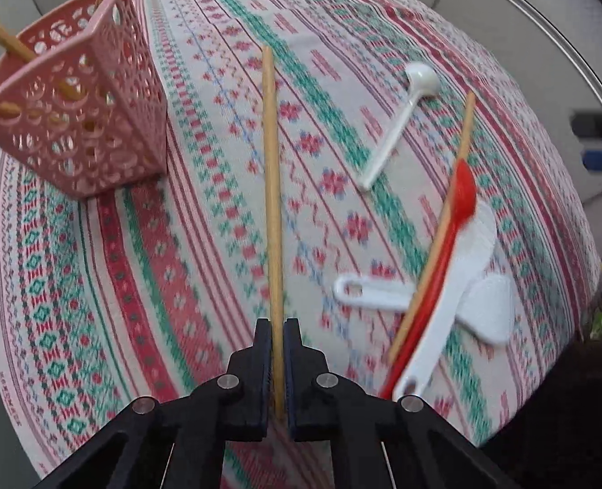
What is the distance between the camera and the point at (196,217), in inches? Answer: 5.4 in
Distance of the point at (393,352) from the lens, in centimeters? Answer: 12.8 cm
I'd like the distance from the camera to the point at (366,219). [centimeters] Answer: 14.7 cm
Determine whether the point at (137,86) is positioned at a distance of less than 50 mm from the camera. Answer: No
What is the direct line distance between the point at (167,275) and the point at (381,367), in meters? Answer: 0.119 m
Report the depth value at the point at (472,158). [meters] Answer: 0.173 m
